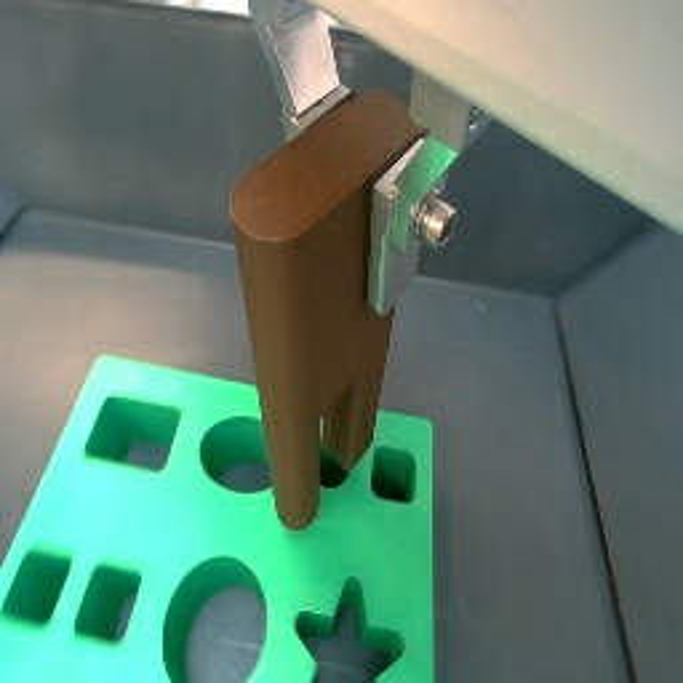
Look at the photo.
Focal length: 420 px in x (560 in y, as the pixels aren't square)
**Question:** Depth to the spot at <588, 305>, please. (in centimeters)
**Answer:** Estimated at 36.6 cm.

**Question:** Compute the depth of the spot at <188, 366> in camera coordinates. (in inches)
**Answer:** About 13.5 in.

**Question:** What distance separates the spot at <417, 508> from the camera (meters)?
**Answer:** It's roughly 0.246 m from the lens.

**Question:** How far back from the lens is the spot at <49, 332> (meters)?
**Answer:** Roughly 0.352 m.

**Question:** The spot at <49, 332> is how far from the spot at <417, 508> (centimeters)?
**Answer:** That's roughly 32.2 cm.

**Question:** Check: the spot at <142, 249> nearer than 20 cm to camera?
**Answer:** no

